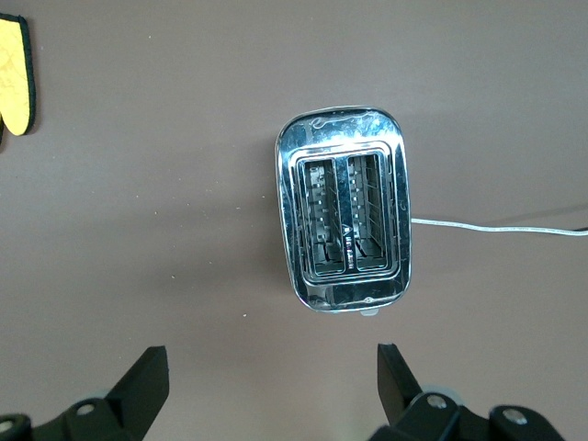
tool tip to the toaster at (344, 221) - 274 millimetres
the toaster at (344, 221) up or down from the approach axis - up
